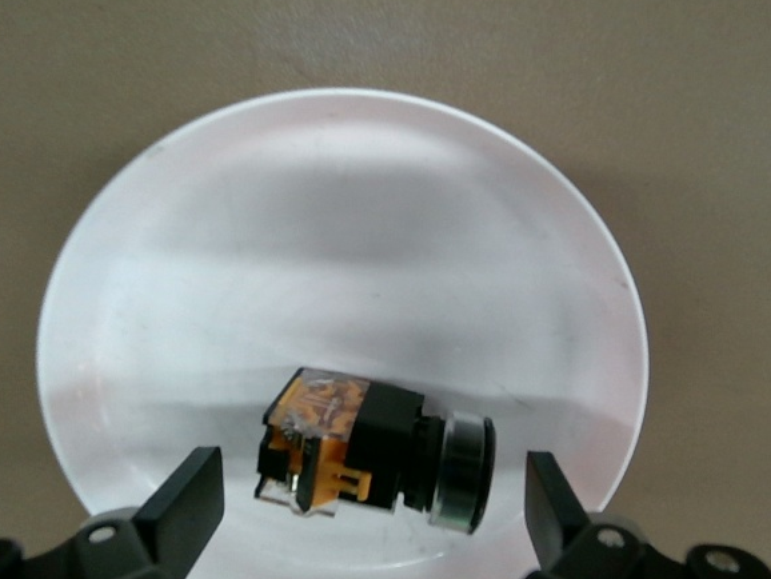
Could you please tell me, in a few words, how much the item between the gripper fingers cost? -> I can't tell from the photo.
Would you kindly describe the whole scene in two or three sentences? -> A round white plate or shallow dish rests on a plain tan surface. A small black and orange component with a clear cover and a silver-ringed round end lies on its side in the lower part of the dish. Two black gripper fingers reach in from the bottom corners, one on either side of it.
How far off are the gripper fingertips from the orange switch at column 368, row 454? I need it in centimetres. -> 2 cm
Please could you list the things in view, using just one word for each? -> Dish, component, gripper, surface
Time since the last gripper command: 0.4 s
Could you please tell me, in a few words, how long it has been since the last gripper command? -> 0.4 s
